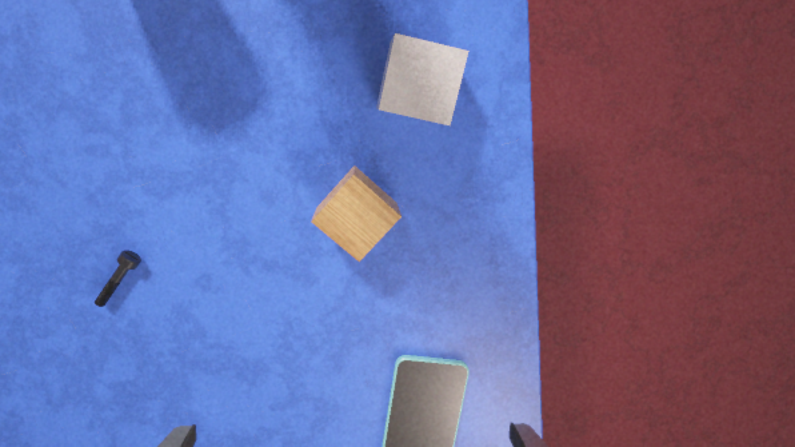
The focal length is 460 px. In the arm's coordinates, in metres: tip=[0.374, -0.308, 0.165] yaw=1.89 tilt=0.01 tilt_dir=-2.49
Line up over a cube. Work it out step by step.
Cube: at (356, 214)
Going straight down, the gripper lands at: (359, 213)
Gap right in the image ≈ -0.001 m
Gap up in the image ≈ -0.001 m
Image right, in the arm's axes = (cos(yaw), sin(yaw)) = (cos(1.89), sin(1.89)) = (-0.314, 0.949)
Image up, in the arm's axes = (-sin(yaw), cos(yaw)) = (-0.949, -0.314)
Move = gap right · image right + gap up · image up = -0.001 · (-0.314, 0.949) + (-0.001) · (-0.949, -0.314) = (0.001, -0.001) m
Goal = tip + move = (0.374, -0.308) + (0.001, -0.001) = (0.375, -0.309) m
Distance to move = √(0.001² + (-0.001)²) = 0.001 m
Already lined up (within 0.02 m)? 0.001 < 0.02, so yes
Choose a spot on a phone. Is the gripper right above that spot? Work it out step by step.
Phone: at (424, 402)
Going straight down, the gripper lands at: (359, 213)
Gap right in the image ≈ 0.071 m
Gap up in the image ≈ -0.212 m
Image right, in the arm's axes = (cos(yaw), sin(yaw)) = (cos(1.89), sin(1.89)) = (-0.314, 0.949)
Image up, in the arm's axes = (-sin(yaw), cos(yaw)) = (-0.949, -0.314)
Move = gap right · image right + gap up · image up = 0.071 · (-0.314, 0.949) + (-0.212) · (-0.949, -0.314) = (0.179, 0.134) m
Goal = tip + move = (0.374, -0.308) + (0.179, 0.134) = (0.553, -0.174) m
Distance to move = √(0.179² + 0.134²) = 0.224 m
Lined up (within 0.02 m)? 0.224 ≥ 0.02, so no
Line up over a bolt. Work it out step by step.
Bolt: at (114, 282)
Going straight down, the gripper lands at: (359, 213)
Gap right in the image ≈ -0.226 m
Gap up in the image ≈ -0.079 m
Image right, in the arm's axes = (cos(yaw), sin(yaw)) = (cos(1.89), sin(1.89)) = (-0.314, 0.949)
Image up, in the arm's axes = (-sin(yaw), cos(yaw)) = (-0.949, -0.314)
Move = gap right · image right + gap up · image up = -0.226 · (-0.314, 0.949) + (-0.079) · (-0.949, -0.314) = (0.146, -0.190) m
Goal = tip + move = (0.374, -0.308) + (0.146, -0.190) = (0.520, -0.498) m
Distance to move = √(0.146² + (-0.190)²) = 0.240 m
Already lined up (within 0.02 m)? 0.240 ≥ 0.02, so no
